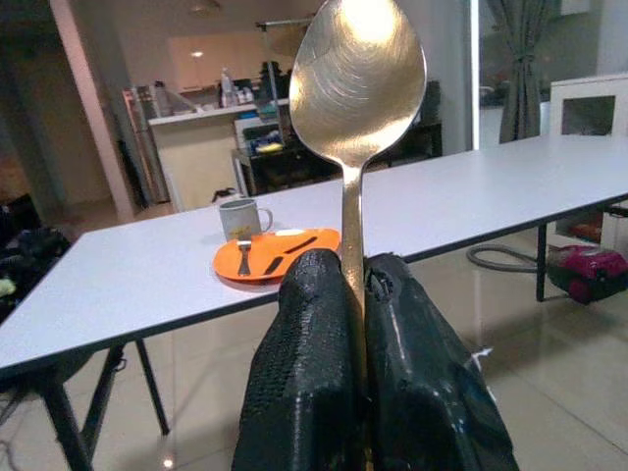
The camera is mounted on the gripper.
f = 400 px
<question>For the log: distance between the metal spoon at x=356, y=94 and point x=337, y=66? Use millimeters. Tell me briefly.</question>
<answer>Somewhere around 12 mm.</answer>
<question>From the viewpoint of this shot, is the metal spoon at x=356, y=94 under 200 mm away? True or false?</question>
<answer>true</answer>
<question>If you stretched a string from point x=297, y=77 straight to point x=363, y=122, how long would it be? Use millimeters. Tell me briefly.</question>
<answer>About 27 mm, straight-line.</answer>
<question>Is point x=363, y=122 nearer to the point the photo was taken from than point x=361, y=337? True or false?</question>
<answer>false</answer>
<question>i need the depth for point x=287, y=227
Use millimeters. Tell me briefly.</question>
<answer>Maybe 799 mm.</answer>
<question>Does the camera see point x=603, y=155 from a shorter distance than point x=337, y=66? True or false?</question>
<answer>false</answer>
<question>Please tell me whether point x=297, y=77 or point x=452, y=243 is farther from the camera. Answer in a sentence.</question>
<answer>That would be point x=452, y=243.</answer>
